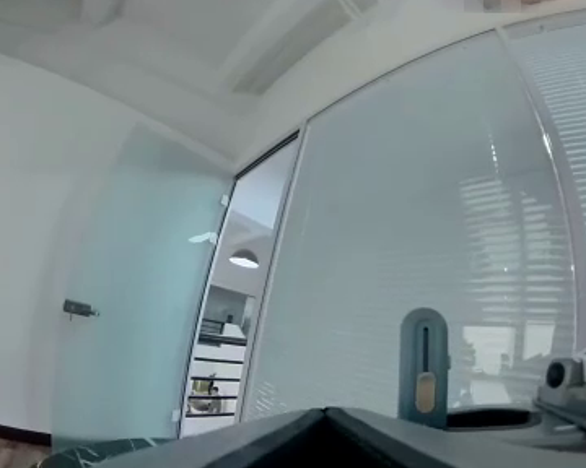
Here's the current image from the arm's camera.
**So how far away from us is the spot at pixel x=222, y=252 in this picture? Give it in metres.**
I'd estimate 2.436 m.

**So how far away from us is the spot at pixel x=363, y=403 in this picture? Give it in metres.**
I'd estimate 0.565 m.

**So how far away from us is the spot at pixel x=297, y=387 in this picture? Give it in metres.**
I'd estimate 0.772 m.

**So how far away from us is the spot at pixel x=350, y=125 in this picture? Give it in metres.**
I'd estimate 1.194 m.

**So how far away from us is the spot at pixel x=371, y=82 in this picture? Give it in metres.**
I'd estimate 1.236 m.

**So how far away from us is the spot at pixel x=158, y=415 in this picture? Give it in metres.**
I'd estimate 1.441 m.

